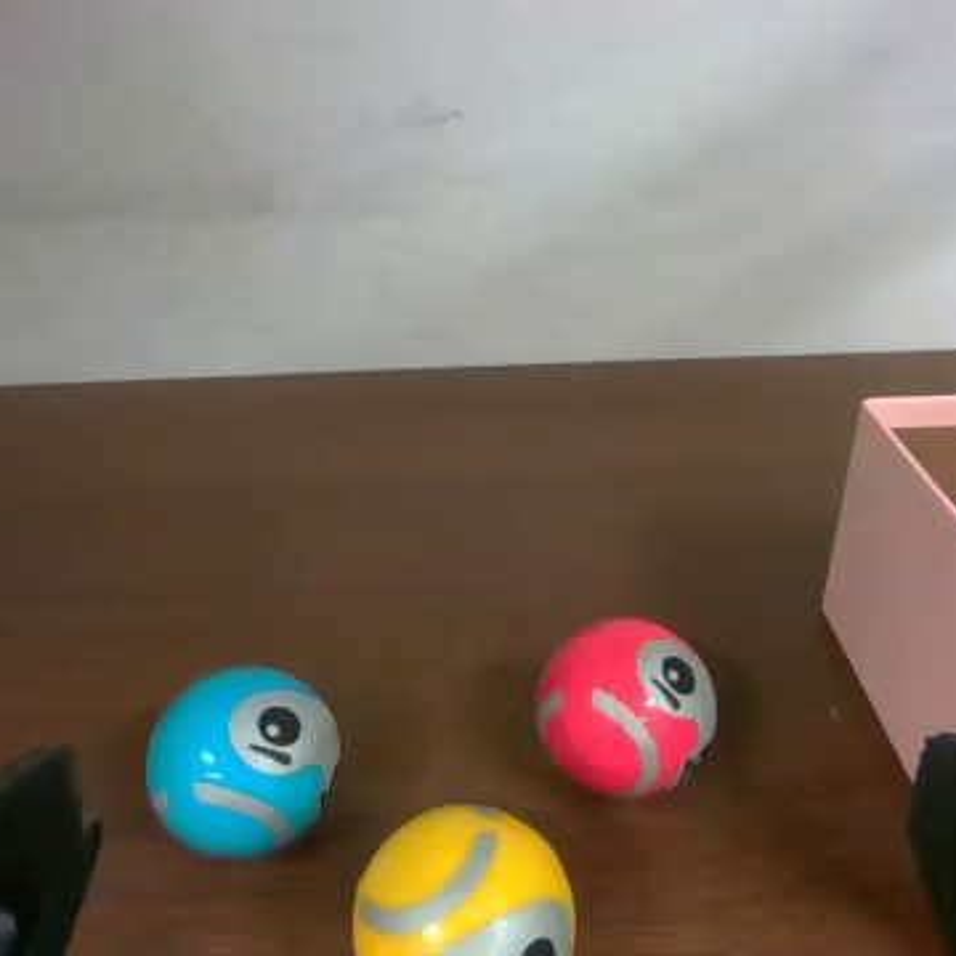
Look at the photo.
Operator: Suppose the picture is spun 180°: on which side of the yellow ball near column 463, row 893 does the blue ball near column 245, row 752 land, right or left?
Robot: right
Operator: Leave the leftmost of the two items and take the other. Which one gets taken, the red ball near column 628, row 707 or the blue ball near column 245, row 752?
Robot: the red ball
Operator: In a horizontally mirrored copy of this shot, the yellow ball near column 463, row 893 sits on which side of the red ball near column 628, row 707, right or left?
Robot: right
